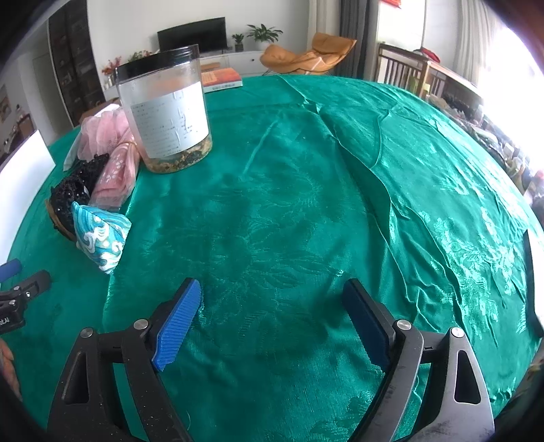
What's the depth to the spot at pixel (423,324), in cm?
Roughly 9.5 cm from the viewpoint.

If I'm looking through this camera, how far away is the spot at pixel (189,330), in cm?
10.4 cm.

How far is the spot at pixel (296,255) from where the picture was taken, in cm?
I'd say 13.2 cm.

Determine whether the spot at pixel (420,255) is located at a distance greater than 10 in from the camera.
No.

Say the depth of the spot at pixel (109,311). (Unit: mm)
Roughly 105 mm.

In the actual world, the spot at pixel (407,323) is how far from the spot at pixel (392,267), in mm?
Estimated: 62 mm.

